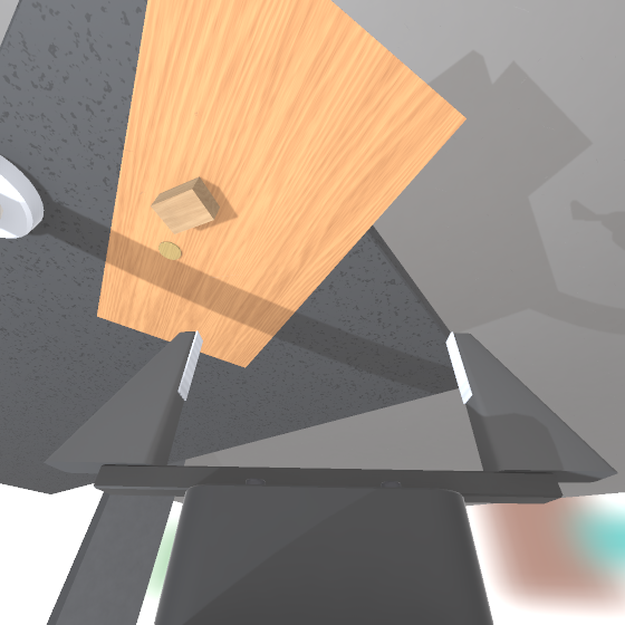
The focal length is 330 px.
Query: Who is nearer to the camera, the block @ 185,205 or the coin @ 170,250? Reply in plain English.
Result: The closer one is the block.
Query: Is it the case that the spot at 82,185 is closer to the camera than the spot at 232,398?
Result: yep
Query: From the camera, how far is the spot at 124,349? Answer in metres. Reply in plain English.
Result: 0.499 m.
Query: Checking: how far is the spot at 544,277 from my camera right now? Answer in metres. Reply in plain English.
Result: Somewhere near 1.220 m.
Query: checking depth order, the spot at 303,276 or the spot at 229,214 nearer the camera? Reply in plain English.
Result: That would be the spot at 229,214.
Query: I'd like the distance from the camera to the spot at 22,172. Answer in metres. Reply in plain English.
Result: Close to 0.291 m.
